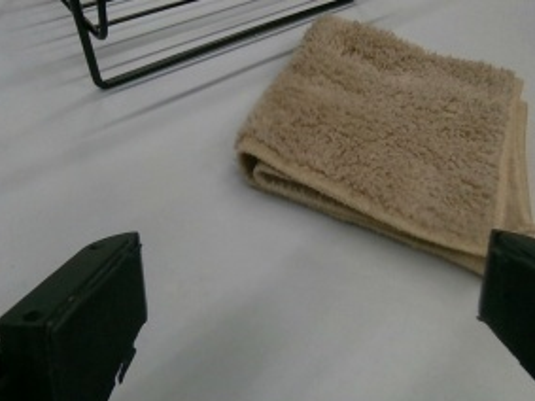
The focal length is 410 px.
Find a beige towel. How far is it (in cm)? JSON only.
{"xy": [382, 133], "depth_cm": 19.0}
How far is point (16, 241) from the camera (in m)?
0.156
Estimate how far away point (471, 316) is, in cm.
16.5
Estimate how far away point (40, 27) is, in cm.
23.0
